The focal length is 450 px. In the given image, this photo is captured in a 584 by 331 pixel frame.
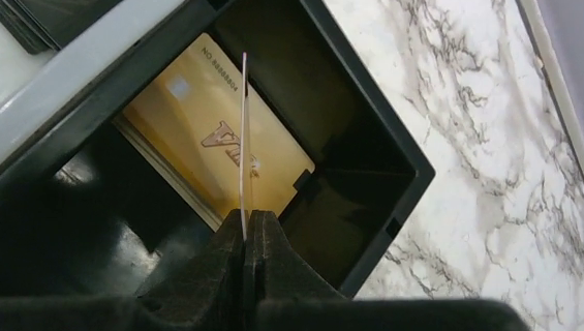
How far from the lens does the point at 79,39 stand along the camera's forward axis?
0.379 ft

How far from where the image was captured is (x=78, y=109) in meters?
0.12

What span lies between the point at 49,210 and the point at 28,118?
0.08 metres

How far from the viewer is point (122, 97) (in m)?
0.12

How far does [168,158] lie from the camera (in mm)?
198

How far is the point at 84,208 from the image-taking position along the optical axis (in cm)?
18.5

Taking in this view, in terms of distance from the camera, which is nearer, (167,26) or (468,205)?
(167,26)

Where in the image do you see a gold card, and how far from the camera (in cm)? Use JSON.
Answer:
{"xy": [193, 118], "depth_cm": 19.9}

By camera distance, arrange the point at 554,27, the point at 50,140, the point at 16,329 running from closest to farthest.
the point at 16,329 → the point at 50,140 → the point at 554,27

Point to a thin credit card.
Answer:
(244, 132)

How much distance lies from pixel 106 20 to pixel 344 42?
8.5cm

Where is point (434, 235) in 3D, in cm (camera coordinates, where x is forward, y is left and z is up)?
(32.1, -10.0, -4.9)

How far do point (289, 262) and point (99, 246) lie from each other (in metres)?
0.12

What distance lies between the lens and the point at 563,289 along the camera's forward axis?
42.7cm

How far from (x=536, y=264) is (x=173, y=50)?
386 mm

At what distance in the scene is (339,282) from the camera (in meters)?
0.17

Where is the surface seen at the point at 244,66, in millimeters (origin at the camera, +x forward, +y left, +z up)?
(193, 21, 43)

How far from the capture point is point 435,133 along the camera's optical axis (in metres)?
0.32

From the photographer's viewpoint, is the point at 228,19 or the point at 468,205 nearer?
the point at 228,19
